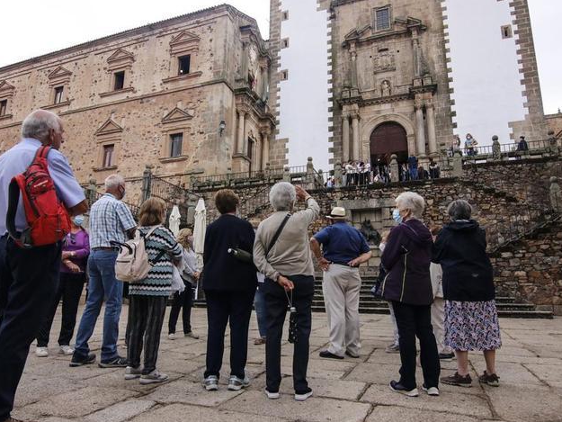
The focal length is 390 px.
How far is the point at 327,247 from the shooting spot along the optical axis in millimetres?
4617

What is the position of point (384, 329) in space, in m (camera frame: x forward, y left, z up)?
(6.79, -1.80, -2.07)

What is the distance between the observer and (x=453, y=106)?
18.9 m

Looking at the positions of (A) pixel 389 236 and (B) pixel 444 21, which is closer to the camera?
(A) pixel 389 236

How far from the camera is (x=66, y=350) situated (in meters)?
4.22

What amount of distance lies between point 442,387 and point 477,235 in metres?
1.30

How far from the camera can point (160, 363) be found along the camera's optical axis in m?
3.82

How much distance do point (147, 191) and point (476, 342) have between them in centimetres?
1505

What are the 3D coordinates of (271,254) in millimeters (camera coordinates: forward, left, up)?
(3046, 80, -340)

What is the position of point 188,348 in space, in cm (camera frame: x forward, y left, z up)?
(471, 113, -167)

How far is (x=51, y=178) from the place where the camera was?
2111 mm

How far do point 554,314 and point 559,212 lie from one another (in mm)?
3949

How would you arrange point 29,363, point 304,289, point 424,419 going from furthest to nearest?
point 29,363
point 304,289
point 424,419

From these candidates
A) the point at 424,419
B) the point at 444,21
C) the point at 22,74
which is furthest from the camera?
the point at 22,74

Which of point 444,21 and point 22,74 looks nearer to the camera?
point 444,21

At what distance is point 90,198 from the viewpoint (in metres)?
13.3

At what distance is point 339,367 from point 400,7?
22.6m

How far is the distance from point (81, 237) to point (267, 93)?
2157cm

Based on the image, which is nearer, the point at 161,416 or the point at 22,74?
the point at 161,416

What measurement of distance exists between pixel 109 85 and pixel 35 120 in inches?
896

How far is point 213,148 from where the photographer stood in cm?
1912

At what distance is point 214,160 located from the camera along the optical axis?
18968 millimetres

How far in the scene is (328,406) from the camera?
255 centimetres
